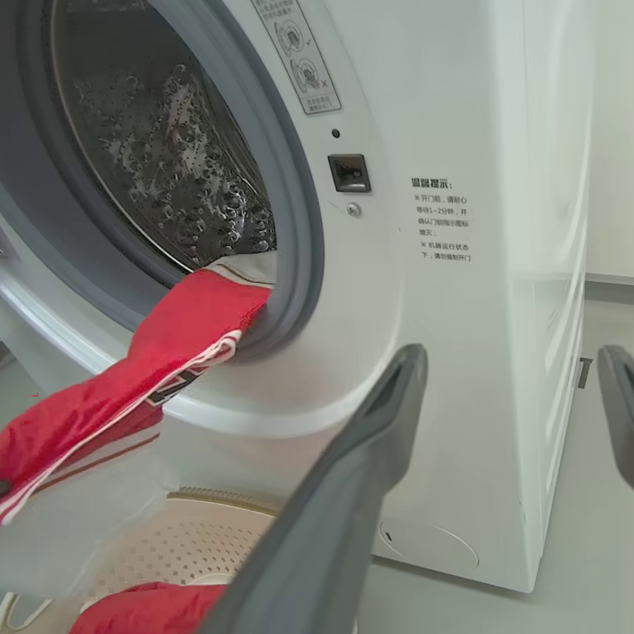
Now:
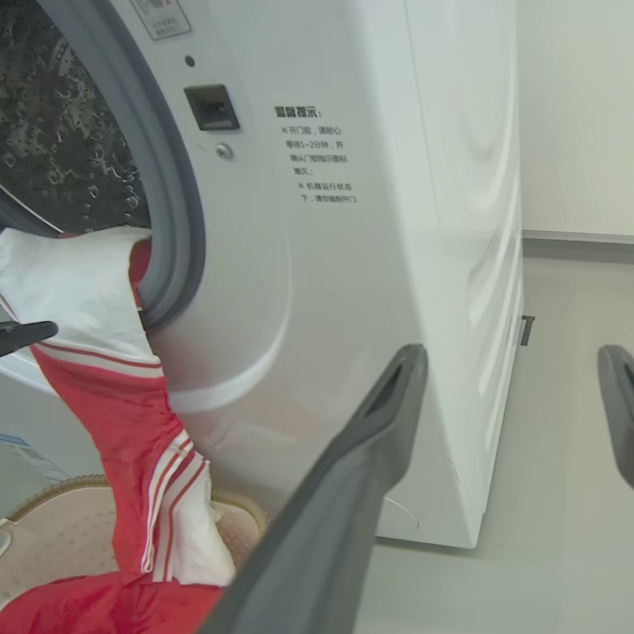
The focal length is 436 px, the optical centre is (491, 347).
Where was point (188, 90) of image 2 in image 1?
[331, 157]
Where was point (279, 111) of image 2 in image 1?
[415, 182]
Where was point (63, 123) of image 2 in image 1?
[180, 164]
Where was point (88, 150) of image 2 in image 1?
[198, 187]
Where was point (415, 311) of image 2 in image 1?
[509, 358]
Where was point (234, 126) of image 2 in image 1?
[367, 189]
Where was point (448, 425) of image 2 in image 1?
[523, 468]
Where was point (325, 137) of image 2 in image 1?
[451, 205]
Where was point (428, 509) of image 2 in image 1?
[490, 548]
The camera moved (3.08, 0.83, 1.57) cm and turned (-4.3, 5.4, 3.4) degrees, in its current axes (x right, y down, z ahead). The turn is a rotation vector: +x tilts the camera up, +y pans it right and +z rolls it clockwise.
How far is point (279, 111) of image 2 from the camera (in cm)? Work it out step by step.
In image 1: (415, 182)
Lens distortion: small
Without the rotation = (415, 182) rotated by (4.3, -5.4, -3.4) degrees = (357, 146)
Parallax in x = 357 − 279 = 78 px
Pixels from centre = 357 − 491 = -134 px
Depth = (focal length × move right − pixels from centre × move ahead) ÷ parallax = (436 × 3.08 − (-134) × 1.57) ÷ 78 = (1342.88 − (-210.38)) ÷ 78 = 1553.26 ÷ 78 = 19.9 cm
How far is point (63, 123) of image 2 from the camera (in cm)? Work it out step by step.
In image 1: (180, 164)
Lens distortion: too large to triangulate
Estimated depth ≈ 52.7 cm
